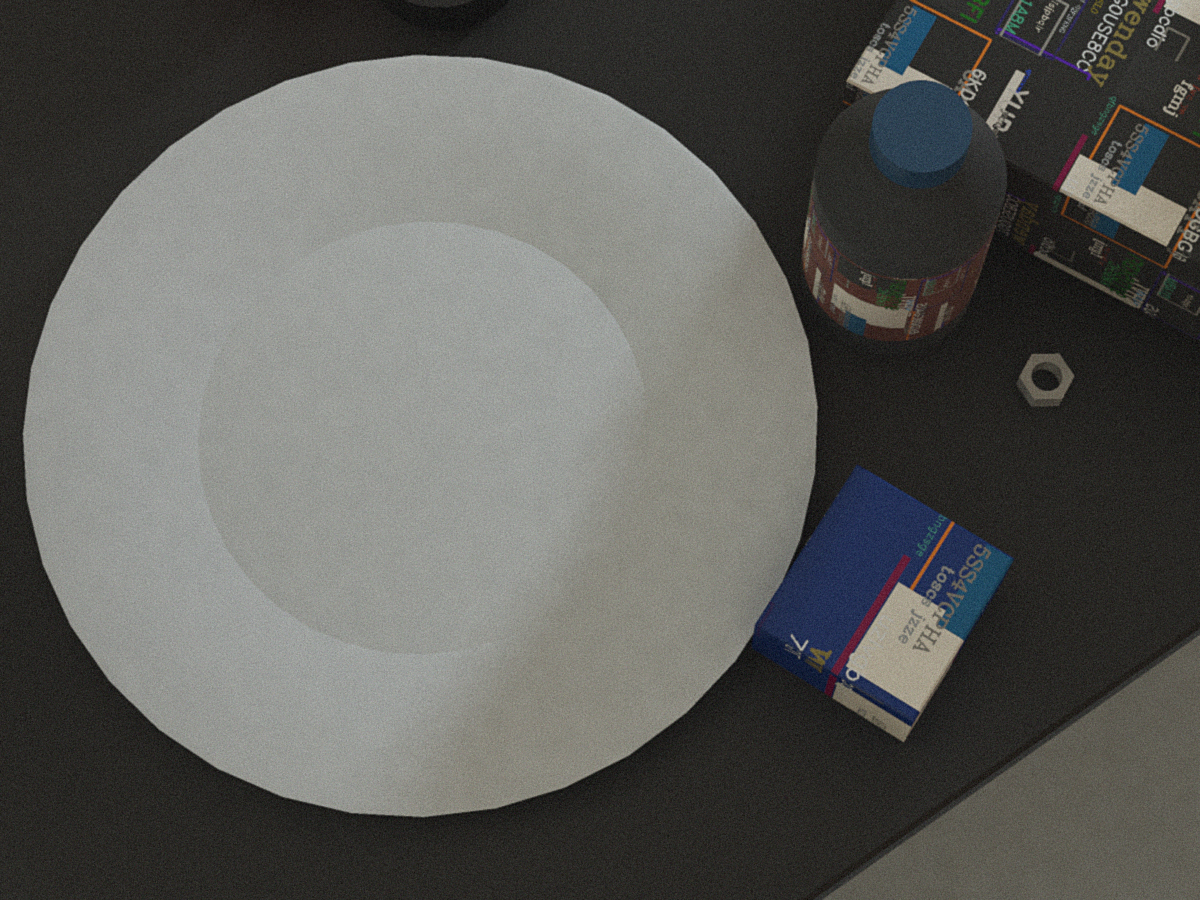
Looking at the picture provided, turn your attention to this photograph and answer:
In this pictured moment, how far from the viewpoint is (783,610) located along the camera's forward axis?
85.1 cm

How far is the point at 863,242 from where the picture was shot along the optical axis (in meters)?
0.828

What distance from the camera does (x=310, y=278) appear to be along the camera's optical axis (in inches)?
36.27

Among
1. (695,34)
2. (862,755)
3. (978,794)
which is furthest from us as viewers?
(978,794)

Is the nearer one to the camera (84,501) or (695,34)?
(84,501)

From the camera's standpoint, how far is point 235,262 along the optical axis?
0.919 metres

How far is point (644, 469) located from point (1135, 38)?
216 mm

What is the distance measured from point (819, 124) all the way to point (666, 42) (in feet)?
0.205

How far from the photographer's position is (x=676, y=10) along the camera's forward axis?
95.1cm

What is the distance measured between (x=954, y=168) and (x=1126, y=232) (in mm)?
91

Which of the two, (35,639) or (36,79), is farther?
(36,79)

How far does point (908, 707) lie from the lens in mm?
841

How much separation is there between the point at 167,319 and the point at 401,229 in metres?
0.086

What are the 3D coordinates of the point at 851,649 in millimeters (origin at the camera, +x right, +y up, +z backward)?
(80, -63, -847)

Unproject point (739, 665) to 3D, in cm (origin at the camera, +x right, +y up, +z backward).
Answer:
(4.6, -7.1, -88.4)

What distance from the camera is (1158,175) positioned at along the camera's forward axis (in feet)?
2.836

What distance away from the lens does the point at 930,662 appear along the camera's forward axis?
845mm
